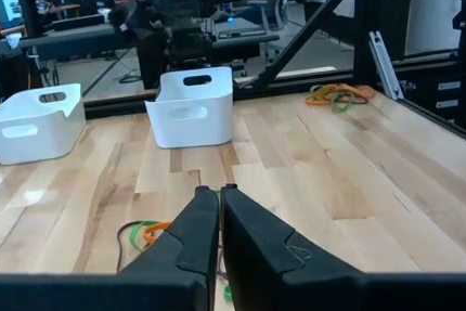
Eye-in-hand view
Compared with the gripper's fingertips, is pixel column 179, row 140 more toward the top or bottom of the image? top
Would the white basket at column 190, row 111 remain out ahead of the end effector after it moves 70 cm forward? no
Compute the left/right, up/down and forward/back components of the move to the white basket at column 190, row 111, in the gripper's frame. left by 0.7 cm, down by 8.2 cm and forward by 40.9 cm
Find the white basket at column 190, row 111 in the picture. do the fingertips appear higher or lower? lower
